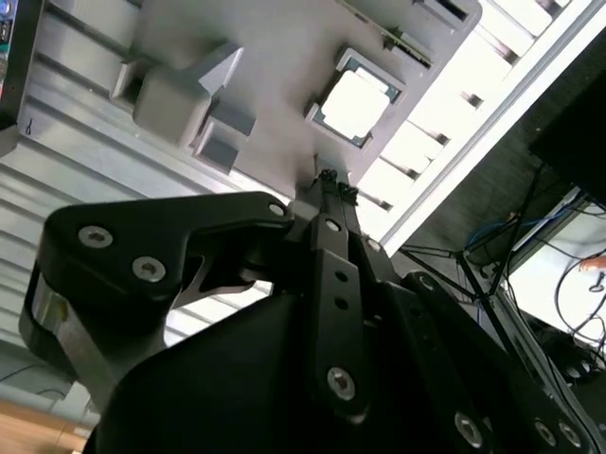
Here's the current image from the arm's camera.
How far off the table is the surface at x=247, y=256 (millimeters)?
It's 228 millimetres up.
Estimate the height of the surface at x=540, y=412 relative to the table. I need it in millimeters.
Its height is 265 millimetres.
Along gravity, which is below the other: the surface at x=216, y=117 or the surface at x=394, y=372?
It's the surface at x=216, y=117.
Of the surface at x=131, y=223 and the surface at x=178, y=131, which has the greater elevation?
It's the surface at x=131, y=223.
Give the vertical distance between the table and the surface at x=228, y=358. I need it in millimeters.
Its height is 272 millimetres.
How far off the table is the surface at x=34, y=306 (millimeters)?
Its height is 260 millimetres.
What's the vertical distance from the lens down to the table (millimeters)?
It's 315 millimetres up.
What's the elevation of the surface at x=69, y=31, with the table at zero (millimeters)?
Its height is 0 millimetres.
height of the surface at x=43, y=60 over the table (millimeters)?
Its height is 0 millimetres.
